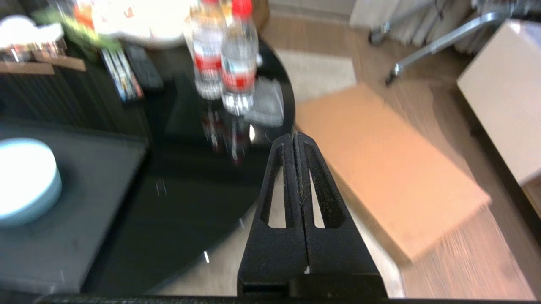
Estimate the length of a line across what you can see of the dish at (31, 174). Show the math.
True size ≈ 12.3 cm
Opposite edges: (31, 139), (31, 221)
Apparent size = 221 - 139 = 82 px
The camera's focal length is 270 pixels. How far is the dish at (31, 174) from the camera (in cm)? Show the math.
Depth = focal length · true size / apparent size = 270 · 12.3 / 82 = 40.5 cm
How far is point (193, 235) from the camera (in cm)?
39.6
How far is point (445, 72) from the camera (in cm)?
159.8
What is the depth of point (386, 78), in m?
1.493
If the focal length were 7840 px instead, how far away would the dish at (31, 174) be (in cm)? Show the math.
Depth = focal length · true size / apparent size = 7840 · 12.3 / 82 = 1176.0 cm
